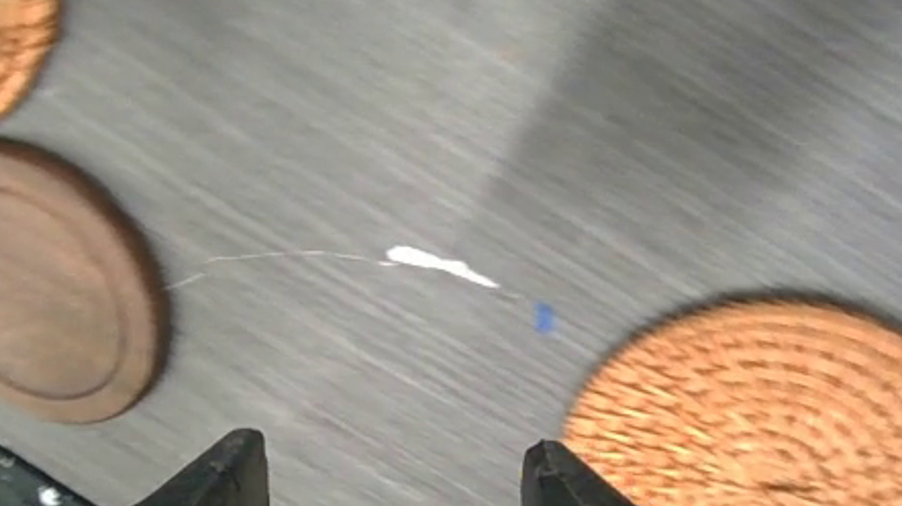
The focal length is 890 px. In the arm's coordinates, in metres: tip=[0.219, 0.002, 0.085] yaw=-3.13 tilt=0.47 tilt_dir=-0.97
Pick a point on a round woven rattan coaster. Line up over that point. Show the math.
Round woven rattan coaster: pixel (772, 421)
Spot straight below the gripper: (483, 277)
Error right in the picture: about 0.072 m
Error up in the picture: about -0.026 m
Picture right, in the arm's axes = (cos(yaw), sin(yaw)) = (cos(-3.13), sin(-3.13)) = (-1.000, -0.012)
Picture up, in the arm's axes = (-sin(yaw), cos(yaw)) = (0.012, -1.000)
Move = error right * picture right + error up * picture up = 0.072 * (-1.000, -0.012) + (-0.026) * (0.012, -1.000) = (-0.072, 0.025) m
New position = tip + move = (0.219, 0.002) + (-0.072, 0.025) = (0.147, 0.027) m
Distance to move = sqrt((-0.072)^2 + 0.025^2) = 0.076 m
Lined up before moving (within 0.02 m)? 0.076 >= 0.02, so no
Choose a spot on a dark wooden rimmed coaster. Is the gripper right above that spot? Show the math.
Dark wooden rimmed coaster: pixel (33, 278)
Spot straight below the gripper: (483, 277)
Error right in the picture: about -0.135 m
Error up in the picture: about -0.017 m
Picture right, in the arm's axes = (cos(yaw), sin(yaw)) = (cos(-3.13), sin(-3.13)) = (-1.000, -0.012)
Picture up, in the arm's axes = (-sin(yaw), cos(yaw)) = (0.012, -1.000)
Move = error right * picture right + error up * picture up = -0.135 * (-1.000, -0.012) + (-0.017) * (0.012, -1.000) = (0.135, 0.019) m
New position = tip + move = (0.219, 0.002) + (0.135, 0.019) = (0.354, 0.021) m
Distance to move = sqrt(0.135^2 + 0.019^2) = 0.136 m
Lined up (within 0.02 m)? 0.136 >= 0.02, so no
